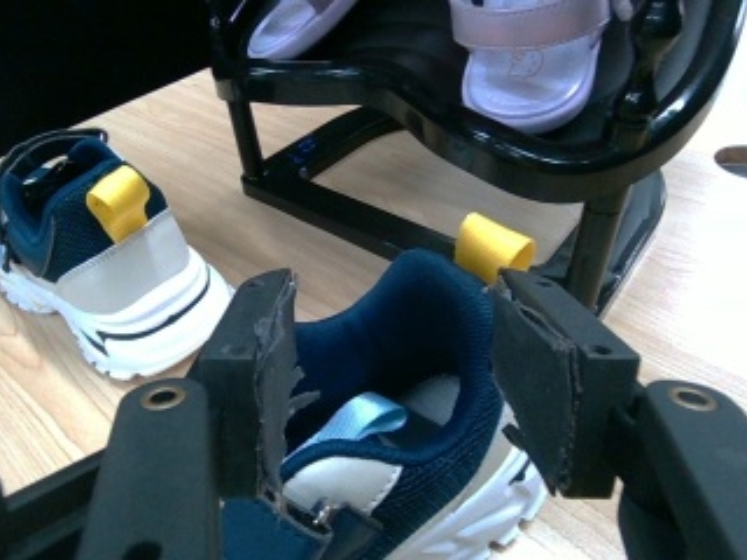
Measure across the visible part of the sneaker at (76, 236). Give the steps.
Physical size ≈ 13.9 cm
Endpoints: (4, 162), (188, 353)
Size in pixels = sqrt((188 - 4)^2 + (353 - 162)^2) = 265 px
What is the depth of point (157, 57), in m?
0.618
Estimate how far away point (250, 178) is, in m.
0.381
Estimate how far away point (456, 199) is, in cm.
35.8
